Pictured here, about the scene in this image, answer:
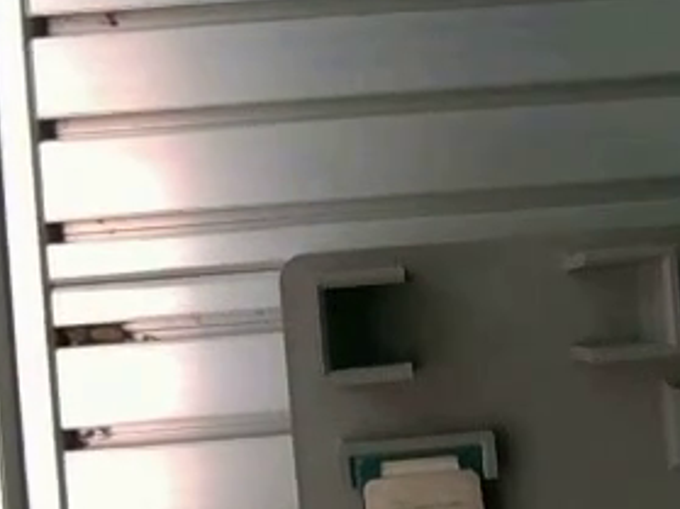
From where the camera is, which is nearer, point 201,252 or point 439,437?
point 439,437

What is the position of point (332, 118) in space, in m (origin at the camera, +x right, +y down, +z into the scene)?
(-0.002, -0.052, 0.374)

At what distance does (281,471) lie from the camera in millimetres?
369

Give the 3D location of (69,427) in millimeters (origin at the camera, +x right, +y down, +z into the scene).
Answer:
(-103, 66, 377)

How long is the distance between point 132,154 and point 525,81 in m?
0.153

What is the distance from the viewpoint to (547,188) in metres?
0.367

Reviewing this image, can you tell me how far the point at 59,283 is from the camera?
38.1 centimetres

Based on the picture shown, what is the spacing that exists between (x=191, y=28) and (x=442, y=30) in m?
0.096

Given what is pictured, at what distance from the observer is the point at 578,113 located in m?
0.367

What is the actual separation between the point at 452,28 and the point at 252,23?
0.251 feet

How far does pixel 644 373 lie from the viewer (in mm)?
356

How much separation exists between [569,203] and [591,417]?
82 mm

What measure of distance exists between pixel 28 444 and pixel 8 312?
0.051 metres

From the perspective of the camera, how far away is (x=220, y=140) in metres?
0.376

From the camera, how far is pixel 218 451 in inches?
14.63

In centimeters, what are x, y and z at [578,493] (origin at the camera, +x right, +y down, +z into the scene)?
(9.1, 9.1, 35.6)

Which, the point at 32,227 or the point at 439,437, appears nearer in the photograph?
the point at 439,437

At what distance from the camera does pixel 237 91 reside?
376mm

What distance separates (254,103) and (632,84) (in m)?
0.146

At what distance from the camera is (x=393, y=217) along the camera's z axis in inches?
14.59
